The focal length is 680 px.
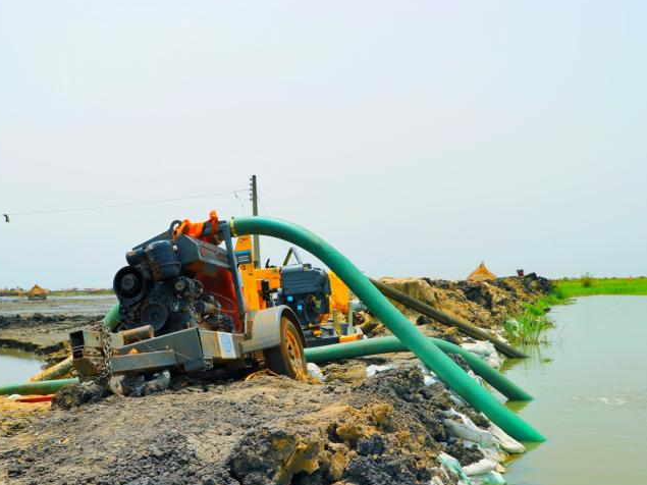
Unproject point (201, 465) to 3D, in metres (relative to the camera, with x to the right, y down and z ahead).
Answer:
(-0.69, 1.26, 3.82)

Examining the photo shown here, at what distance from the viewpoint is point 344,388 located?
21.4 feet

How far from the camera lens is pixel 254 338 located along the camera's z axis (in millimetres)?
7299

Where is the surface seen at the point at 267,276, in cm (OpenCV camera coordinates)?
(-104, 64, 1270)

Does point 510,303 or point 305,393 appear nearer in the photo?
point 305,393

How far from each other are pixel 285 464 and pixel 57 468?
1.40m

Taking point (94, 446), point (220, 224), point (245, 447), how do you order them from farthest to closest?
point (220, 224)
point (94, 446)
point (245, 447)

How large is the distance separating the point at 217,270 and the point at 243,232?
175cm

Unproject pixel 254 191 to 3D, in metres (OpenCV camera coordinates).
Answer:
(-2.46, -1.81, 24.49)

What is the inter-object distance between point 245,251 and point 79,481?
6865 mm

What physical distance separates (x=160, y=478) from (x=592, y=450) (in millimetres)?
5053

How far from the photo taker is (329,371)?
937 centimetres

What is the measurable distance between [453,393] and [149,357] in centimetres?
363

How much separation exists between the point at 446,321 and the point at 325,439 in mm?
9647

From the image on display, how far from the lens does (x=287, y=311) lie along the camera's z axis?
25.6 feet

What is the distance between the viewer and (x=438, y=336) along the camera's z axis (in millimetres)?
12965

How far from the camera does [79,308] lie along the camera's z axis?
46.7 meters

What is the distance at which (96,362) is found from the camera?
5.72 meters

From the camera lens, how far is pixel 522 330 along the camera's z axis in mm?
16684

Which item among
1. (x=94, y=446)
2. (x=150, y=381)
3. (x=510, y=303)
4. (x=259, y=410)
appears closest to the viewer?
(x=94, y=446)

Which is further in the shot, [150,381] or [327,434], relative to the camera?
[150,381]

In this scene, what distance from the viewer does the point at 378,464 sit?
4.37m
